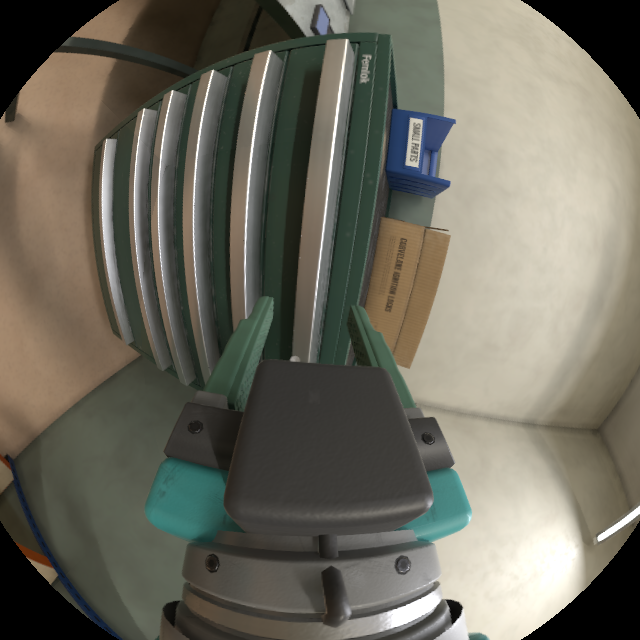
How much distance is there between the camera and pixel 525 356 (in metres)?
0.61

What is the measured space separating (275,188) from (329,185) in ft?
0.27

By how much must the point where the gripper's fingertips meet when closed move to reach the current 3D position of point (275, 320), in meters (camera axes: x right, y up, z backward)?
(-0.056, -0.007, -0.149)

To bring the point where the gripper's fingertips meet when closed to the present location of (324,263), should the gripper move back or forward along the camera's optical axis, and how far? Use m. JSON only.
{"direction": "forward", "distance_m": 0.074}

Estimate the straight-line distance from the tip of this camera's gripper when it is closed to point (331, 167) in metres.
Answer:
0.14

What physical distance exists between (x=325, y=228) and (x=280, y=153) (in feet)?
0.39

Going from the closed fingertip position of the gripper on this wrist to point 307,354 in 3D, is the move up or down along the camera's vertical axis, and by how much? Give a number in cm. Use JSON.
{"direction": "down", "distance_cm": 4.9}

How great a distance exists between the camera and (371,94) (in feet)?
0.51

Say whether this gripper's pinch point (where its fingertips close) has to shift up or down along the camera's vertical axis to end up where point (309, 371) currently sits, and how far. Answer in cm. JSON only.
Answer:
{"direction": "down", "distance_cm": 1.8}

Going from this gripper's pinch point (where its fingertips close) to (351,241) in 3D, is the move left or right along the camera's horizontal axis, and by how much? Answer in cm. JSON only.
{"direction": "right", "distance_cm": 4.1}

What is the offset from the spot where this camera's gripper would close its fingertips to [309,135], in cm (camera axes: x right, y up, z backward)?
(-0.5, 20.3, -3.1)

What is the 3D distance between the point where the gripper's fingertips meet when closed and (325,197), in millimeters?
115

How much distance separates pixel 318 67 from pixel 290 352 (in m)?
0.40

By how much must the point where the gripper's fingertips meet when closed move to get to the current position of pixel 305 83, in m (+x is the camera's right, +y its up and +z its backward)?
(-0.011, 0.277, 0.002)

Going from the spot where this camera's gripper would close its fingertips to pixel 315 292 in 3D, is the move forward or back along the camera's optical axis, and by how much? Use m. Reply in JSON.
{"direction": "forward", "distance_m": 0.074}

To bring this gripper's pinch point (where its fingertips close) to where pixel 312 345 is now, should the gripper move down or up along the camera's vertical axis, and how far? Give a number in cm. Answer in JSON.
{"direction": "down", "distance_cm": 3.8}

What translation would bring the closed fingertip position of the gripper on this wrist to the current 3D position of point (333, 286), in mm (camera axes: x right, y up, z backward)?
(23, 33, -101)

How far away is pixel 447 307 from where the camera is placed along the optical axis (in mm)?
663

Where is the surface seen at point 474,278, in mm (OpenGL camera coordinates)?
(486, 130, -594)

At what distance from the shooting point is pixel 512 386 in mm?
672
